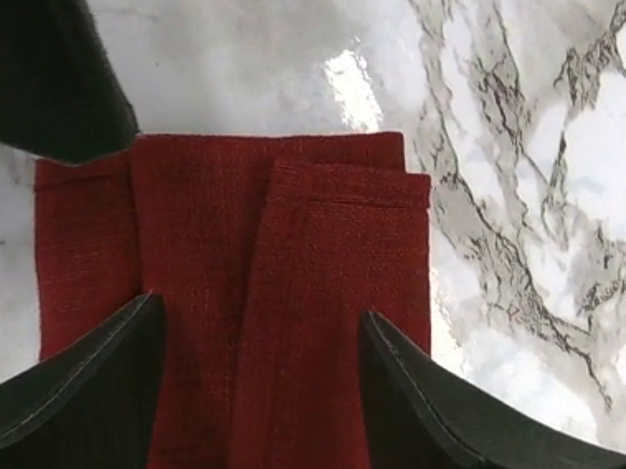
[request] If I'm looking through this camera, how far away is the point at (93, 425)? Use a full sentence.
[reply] The camera is separated from the point at (93, 425) by 10.0 centimetres.
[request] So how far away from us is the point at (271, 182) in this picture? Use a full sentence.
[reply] Seen from the camera, the point at (271, 182) lies at a depth of 17.3 centimetres.
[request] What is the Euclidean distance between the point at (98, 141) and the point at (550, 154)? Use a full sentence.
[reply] The estimated distance from the point at (550, 154) to the point at (98, 141) is 14.2 centimetres.
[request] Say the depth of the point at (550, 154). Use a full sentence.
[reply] The distance between the lens and the point at (550, 154) is 19.9 centimetres.
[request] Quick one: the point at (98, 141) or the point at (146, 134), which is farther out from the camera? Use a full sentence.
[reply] For the point at (146, 134) versus the point at (98, 141), the deeper object is the point at (146, 134).
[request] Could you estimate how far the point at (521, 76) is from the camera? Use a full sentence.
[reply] Along the camera's viewing axis, the point at (521, 76) is 19.8 centimetres out.
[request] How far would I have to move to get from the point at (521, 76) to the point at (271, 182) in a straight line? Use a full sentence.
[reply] The distance of the point at (521, 76) from the point at (271, 182) is about 8.4 centimetres.
